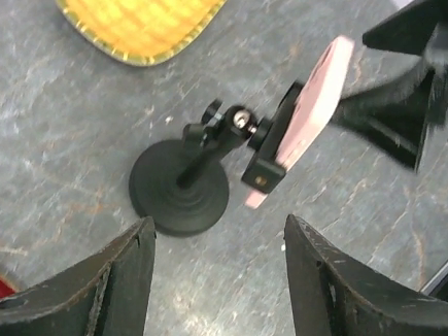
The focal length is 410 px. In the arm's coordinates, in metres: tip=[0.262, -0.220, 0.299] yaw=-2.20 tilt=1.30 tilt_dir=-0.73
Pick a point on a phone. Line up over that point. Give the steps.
Phone: pixel (314, 105)
Where the gripper would land: (129, 303)
Offset right in the image ≈ 0.070 m
Offset up in the image ≈ 0.088 m
Image right, in the arm's axes = (cos(yaw), sin(yaw)) = (cos(-2.20), sin(-2.20)) = (-0.589, -0.808)
Image up, in the arm's axes = (-sin(yaw), cos(yaw)) = (0.808, -0.589)
Move = offset right * image right + offset up * image up = 0.070 * (-0.589, -0.808) + 0.088 * (0.808, -0.589) = (0.030, -0.108) m
Target = tip + move = (0.262, -0.220) + (0.030, -0.108) = (0.292, -0.328) m
Distance to move = sqrt(0.030^2 + (-0.108)^2) = 0.112 m
Lined up to begin with (within 0.02 m)? 0.112 >= 0.02, so no
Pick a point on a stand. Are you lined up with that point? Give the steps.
Stand: pixel (179, 196)
Where the gripper would land: (129, 303)
Offset right in the image ≈ 0.042 m
Offset up in the image ≈ 0.109 m
Image right, in the arm's axes = (cos(yaw), sin(yaw)) = (cos(-2.20), sin(-2.20)) = (-0.589, -0.808)
Image up, in the arm's axes = (-sin(yaw), cos(yaw)) = (0.808, -0.589)
Move = offset right * image right + offset up * image up = 0.042 * (-0.589, -0.808) + 0.109 * (0.808, -0.589) = (0.063, -0.098) m
Target = tip + move = (0.262, -0.220) + (0.063, -0.098) = (0.325, -0.318) m
Distance to move = sqrt(0.063^2 + (-0.098)^2) = 0.117 m
Lined up (within 0.02 m)? 0.117 >= 0.02, so no
